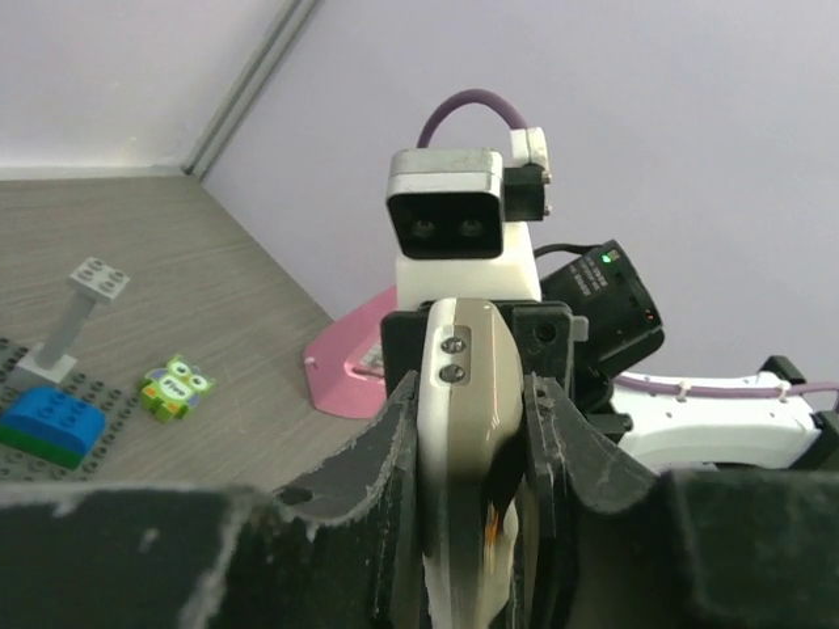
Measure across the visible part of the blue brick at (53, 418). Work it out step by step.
Actual size ~ 3.8 cm
Opposite edges: (45, 441), (63, 393)
Size in the image = sqrt((63 - 45)**2 + (441 - 393)**2) = 51 px
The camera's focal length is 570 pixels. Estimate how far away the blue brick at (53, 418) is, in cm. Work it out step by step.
Depth = focal length * actual size / size in the image = 570 * 3.8 / 51 = 42.5 cm
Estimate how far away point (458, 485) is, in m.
0.104
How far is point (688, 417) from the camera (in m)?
0.387
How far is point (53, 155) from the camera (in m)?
0.684
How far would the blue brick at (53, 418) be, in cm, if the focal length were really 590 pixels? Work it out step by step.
Depth = focal length * actual size / size in the image = 590 * 3.8 / 51 = 44.0 cm
